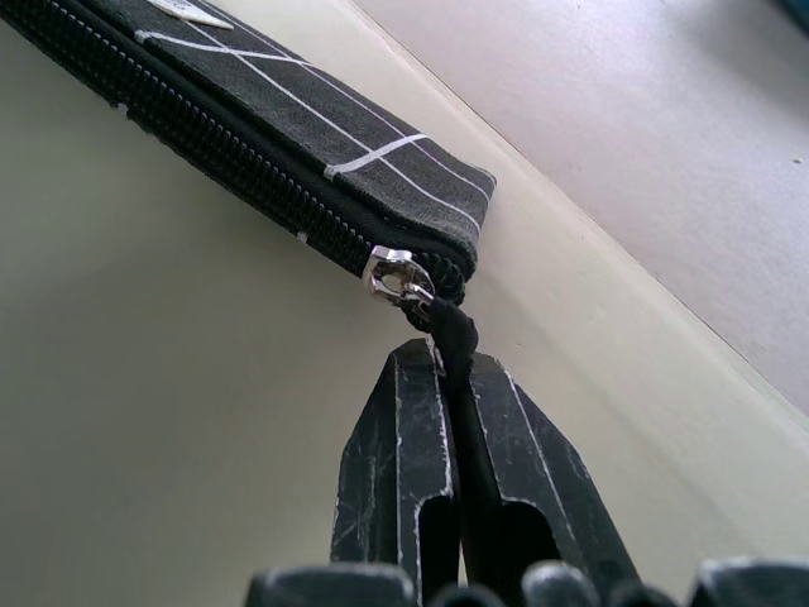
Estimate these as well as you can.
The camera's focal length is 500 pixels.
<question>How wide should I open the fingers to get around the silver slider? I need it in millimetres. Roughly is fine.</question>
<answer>13</answer>
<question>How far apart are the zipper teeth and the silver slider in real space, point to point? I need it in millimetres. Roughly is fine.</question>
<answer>38</answer>
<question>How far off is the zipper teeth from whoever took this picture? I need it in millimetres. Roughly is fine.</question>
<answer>87</answer>
